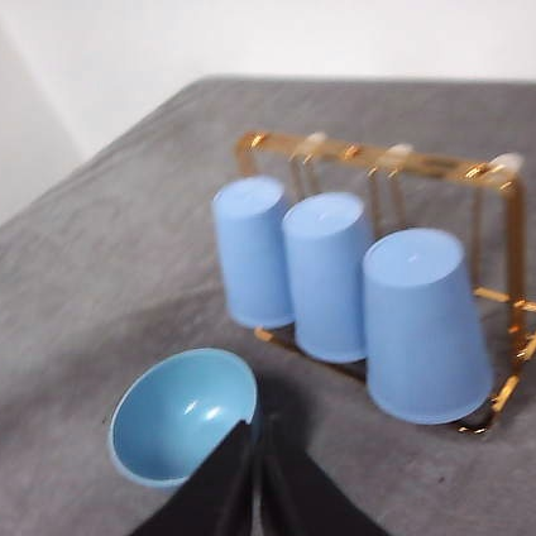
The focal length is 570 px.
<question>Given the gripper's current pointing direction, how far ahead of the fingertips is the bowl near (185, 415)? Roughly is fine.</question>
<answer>Roughly 31 centimeters.</answer>
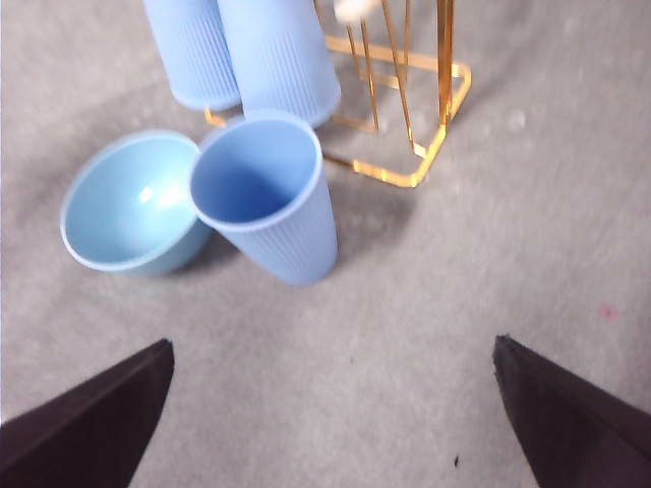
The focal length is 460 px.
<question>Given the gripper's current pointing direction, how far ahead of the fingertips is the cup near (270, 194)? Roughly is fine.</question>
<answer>Roughly 22 centimeters.</answer>
